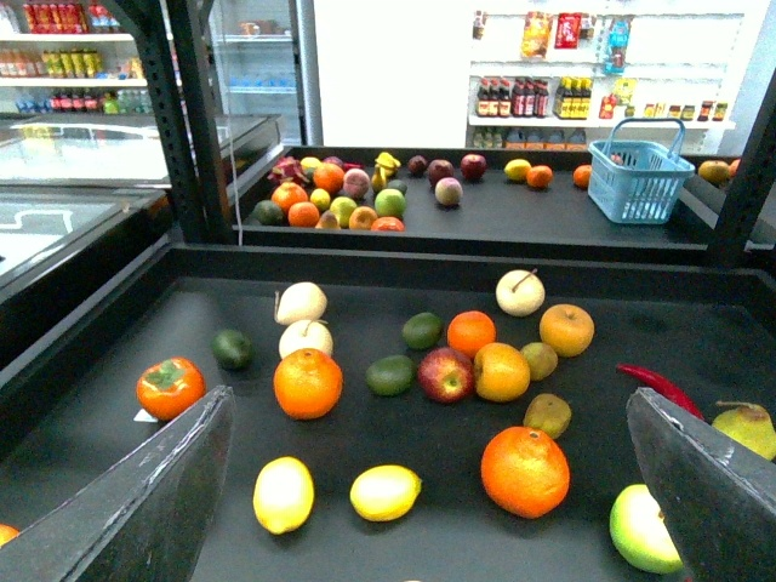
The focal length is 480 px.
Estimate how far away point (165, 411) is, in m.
0.669
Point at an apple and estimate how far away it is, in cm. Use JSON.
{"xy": [445, 375], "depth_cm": 70.2}
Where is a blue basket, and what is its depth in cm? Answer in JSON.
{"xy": [639, 181], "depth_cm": 122.8}
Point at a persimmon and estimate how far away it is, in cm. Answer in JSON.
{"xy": [167, 386], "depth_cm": 67.0}
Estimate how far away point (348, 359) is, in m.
0.819
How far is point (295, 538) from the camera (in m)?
0.541
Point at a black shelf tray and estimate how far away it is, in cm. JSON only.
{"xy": [110, 414], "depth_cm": 71.0}
